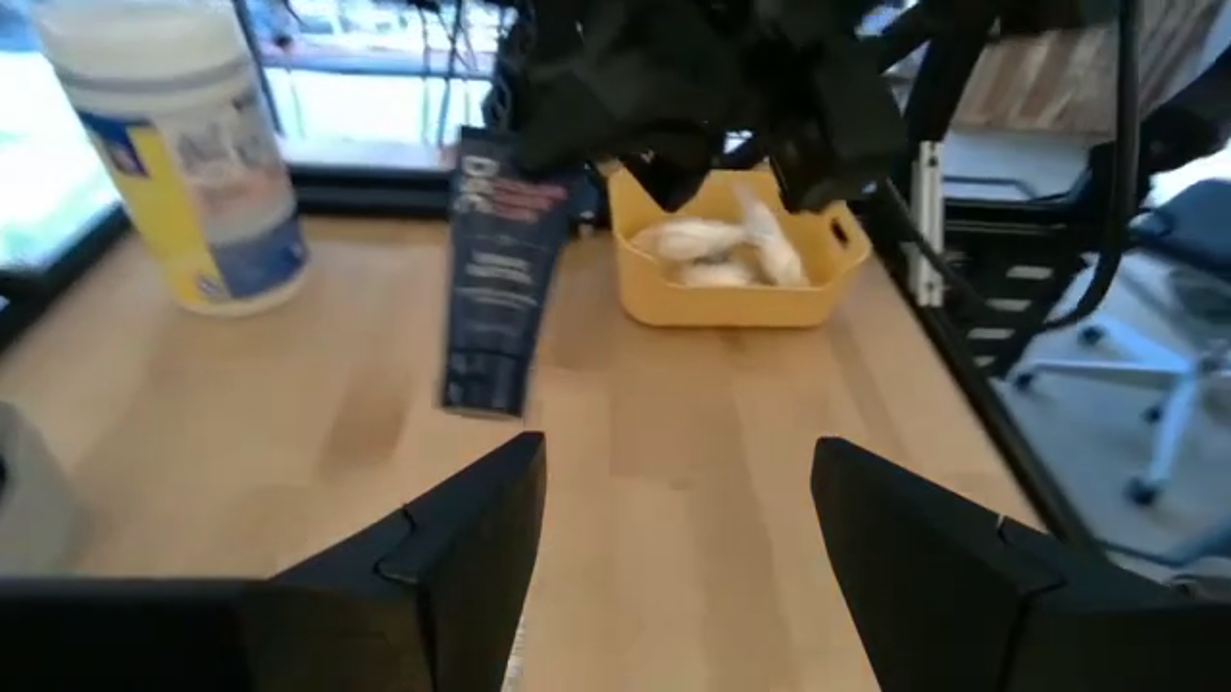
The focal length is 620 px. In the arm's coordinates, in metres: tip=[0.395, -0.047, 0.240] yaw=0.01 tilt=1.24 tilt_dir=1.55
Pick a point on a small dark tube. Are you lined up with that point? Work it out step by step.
Small dark tube: at (510, 204)
Where the gripper would land if it went straight down: below the picture
Gap right in the picture ≈ -0.048 m
Gap up in the picture ≈ 0.123 m
Picture right, in the arm's axes = (cos(yaw), sin(yaw)) = (cos(0.01), sin(0.01)) = (1.000, 0.010)
Picture up, in the arm's axes = (-sin(yaw), cos(yaw)) = (-0.010, 1.000)
Move = gap right × picture right + gap up × picture up = -0.048 × (1.000, 0.010) + 0.123 × (-0.010, 1.000) = (-0.049, 0.123) m
Target = tip + move = (0.395, -0.047) + (-0.049, 0.123) = (0.346, 0.076) m
Distance to move = √((-0.049)² + 0.123²) = 0.132 m
Lined up (within 0.02 m)? 0.132 ≥ 0.02, so no
